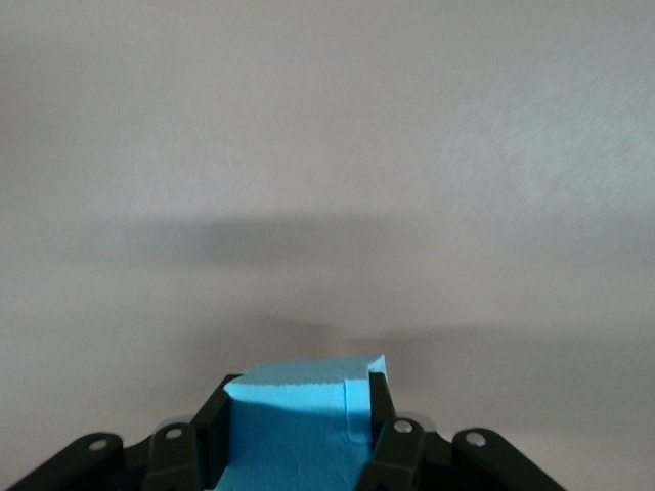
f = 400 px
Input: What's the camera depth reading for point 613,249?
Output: 21.0 centimeters
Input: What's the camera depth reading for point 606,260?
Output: 21.2 centimeters
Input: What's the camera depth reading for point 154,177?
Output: 25.4 centimeters
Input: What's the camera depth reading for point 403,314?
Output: 23.5 centimeters
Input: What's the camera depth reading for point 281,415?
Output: 12.5 centimeters
